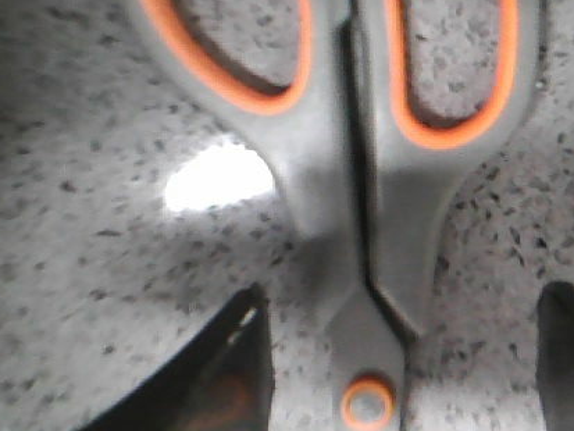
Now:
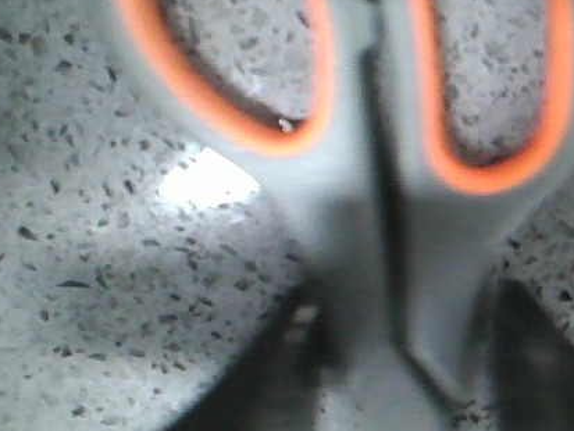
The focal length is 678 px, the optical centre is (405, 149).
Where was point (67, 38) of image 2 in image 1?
[108, 15]
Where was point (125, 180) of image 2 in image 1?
[157, 139]
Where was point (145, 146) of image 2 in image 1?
[174, 110]
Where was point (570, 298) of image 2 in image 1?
[545, 245]
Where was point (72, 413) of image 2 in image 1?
[104, 351]
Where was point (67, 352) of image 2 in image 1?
[100, 295]
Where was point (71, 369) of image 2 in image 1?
[103, 310]
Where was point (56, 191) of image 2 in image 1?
[95, 149]
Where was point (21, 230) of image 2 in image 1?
[64, 184]
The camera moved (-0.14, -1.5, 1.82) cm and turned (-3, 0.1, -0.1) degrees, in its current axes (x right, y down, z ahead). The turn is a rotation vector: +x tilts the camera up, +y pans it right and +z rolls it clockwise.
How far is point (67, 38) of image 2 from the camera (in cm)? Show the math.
Match in image 1: (108, 15)
Lens distortion: small
Corrected for the turn = (108, 15) rotated by (3, -0.1, 0.1) degrees = (103, -23)
Shift in y = -23 − 38 = -61 px
Pixels from centre = -23 − 149 = -172 px
Depth = (focal length × move down − pixels from centre × move ahead) / shift = (678 × (-1.5) − (-172) × 1.82) / (-61) = (-1017 − (-313.04)) / (-61) = -703.96 / (-61) = 11.5 cm
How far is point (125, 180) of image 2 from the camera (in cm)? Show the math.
Match in image 1: (157, 139)
Lens distortion: small
Corrected for the turn = (157, 139) rotated by (3, -0.1, 0.1) degrees = (155, 103)
Shift in y = 103 − 180 = -77 px
Pixels from centre = 103 − 149 = -46 px
Depth = (focal length × move down − pixels from centre × move ahead) / shift = (678 × (-1.5) − (-46) × 1.82) / (-77) = (-1017 − (-83.72)) / (-77) = -933.28 / (-77) = 12.1 cm
